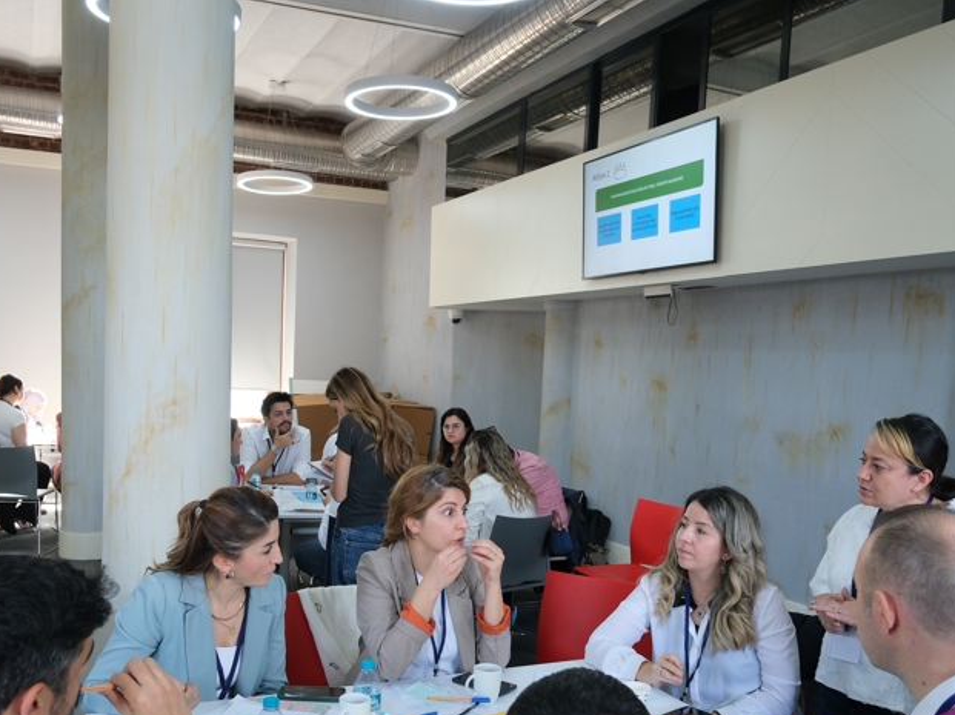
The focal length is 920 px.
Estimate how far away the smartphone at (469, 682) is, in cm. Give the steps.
Edge pixels: (452, 677), (515, 690)
Actual span parallel to the image plane ~ 17.3 cm
Apparent span = sqrt((515 - 452)**2 + (690 - 677)**2) = 64 px
Distance from the camera = focal length * actual span / apparent span = 920 * 17.3 / 64 = 248.7 cm
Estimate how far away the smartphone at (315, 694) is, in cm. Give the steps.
Edge pixels: (278, 692), (342, 694)
Actual span parallel to the image plane ~ 16.5 cm
Apparent span = sqrt((342 - 278)**2 + (694 - 692)**2) = 64 px
Distance from the camera = focal length * actual span / apparent span = 920 * 16.5 / 64 = 237.2 cm
